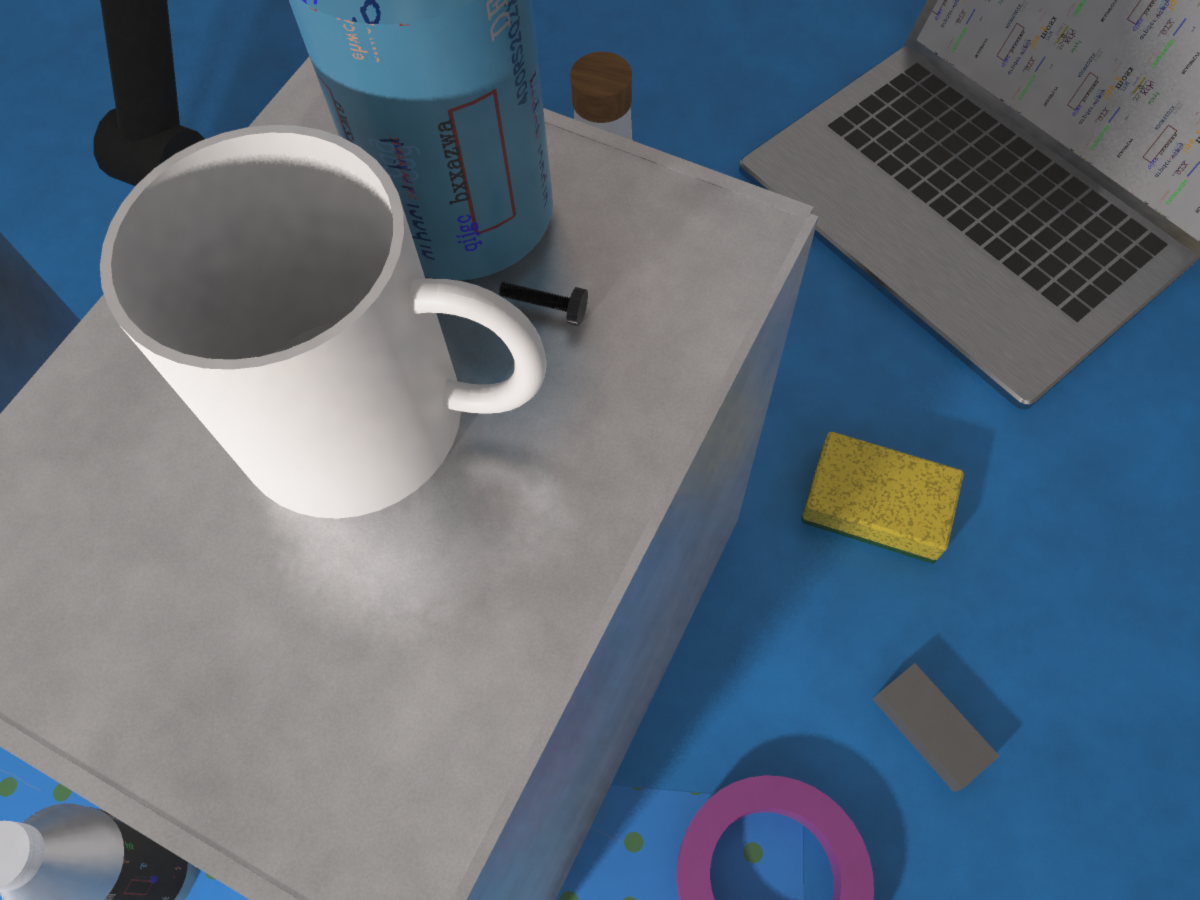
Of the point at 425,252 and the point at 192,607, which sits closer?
the point at 192,607

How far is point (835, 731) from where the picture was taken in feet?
2.062

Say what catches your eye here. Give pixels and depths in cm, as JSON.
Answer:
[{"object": "sponge", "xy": [883, 497], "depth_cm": 66.6}, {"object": "bolt", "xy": [550, 300], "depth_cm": 37.1}]

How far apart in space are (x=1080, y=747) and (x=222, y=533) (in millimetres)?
541

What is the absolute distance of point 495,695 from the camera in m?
0.316

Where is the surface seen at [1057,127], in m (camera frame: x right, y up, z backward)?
(0.377, 0.266, -0.807)

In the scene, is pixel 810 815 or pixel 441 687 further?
pixel 810 815

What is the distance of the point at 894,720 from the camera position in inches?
24.62

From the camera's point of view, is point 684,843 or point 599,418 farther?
point 684,843

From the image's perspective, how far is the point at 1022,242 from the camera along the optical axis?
0.778 metres

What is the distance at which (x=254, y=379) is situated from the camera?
10.14 inches

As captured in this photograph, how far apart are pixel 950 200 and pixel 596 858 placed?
57.2 centimetres

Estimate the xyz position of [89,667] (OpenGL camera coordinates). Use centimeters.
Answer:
(-16.9, -7.2, -32.3)

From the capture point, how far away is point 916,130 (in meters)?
0.830

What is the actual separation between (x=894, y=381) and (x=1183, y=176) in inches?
10.90

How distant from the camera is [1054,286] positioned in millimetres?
757

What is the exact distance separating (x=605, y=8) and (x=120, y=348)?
689mm

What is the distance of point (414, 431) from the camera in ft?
1.051
